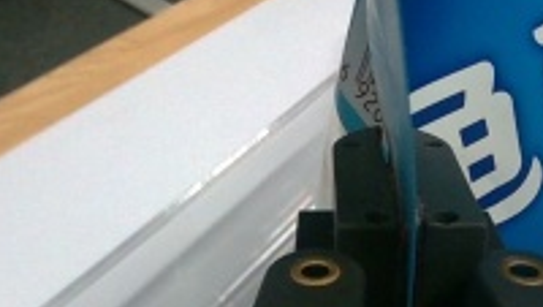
Prompt: Give the depth of pixel (101, 39) relative to the camera. Give it in cm. Number only.
Response: 161.4

Prompt: What's the depth of pixel (264, 91) in this frame? Give it in cm. Number only.
Response: 40.7

Prompt: Estimate the camera's range to pixel (120, 137). Give it in cm. Number only.
Response: 38.1

